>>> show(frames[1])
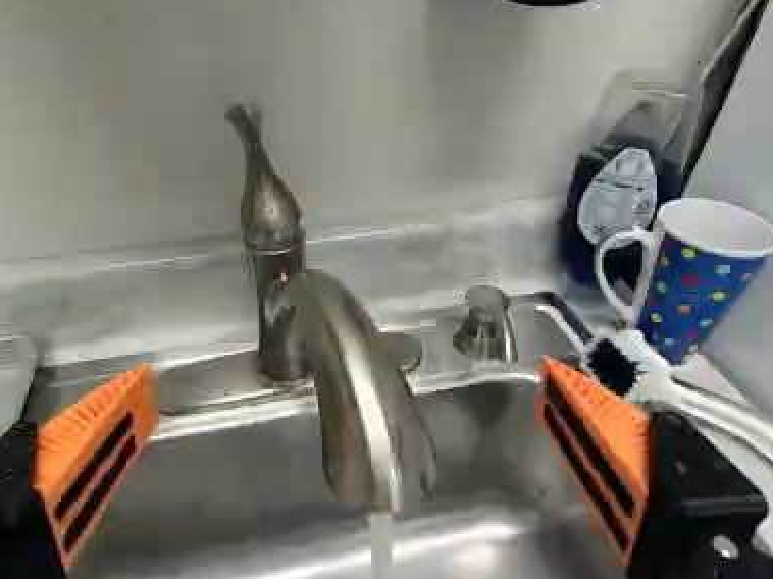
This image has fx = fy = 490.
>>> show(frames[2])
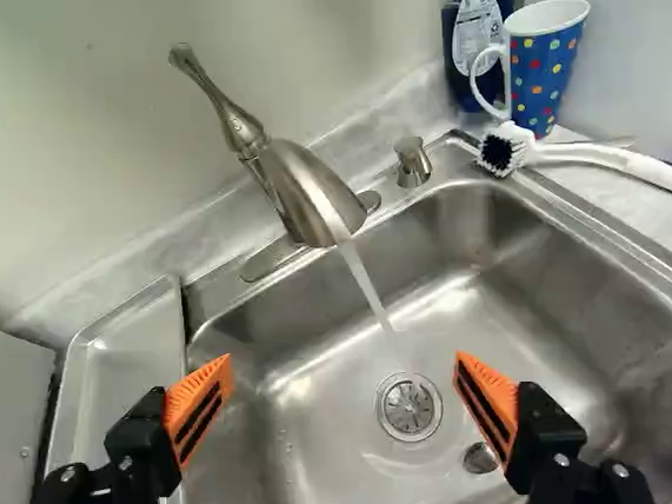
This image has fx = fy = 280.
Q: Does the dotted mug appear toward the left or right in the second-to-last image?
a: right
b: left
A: a
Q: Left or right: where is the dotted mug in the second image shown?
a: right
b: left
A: a
